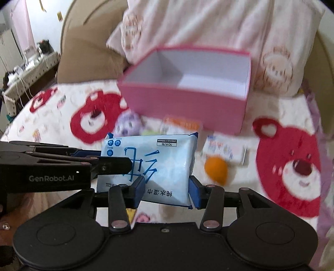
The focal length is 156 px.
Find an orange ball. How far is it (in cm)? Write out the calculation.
Position in the image: (216, 169)
Edges: (216, 155), (216, 181)
Size in the image = 181 − 155 = 26 px
True size ≈ 4.5 cm
Depth = focal length × true size / size in the image = 156 × 4.5 / 26 = 27.0 cm
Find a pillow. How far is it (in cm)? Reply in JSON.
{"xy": [208, 25], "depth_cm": 31.8}
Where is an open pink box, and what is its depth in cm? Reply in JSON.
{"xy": [183, 104], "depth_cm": 28.6}
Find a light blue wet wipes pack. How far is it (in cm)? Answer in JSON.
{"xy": [162, 165], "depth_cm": 14.7}
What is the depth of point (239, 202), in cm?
7.9
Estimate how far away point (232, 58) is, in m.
0.33
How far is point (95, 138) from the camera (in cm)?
38.8
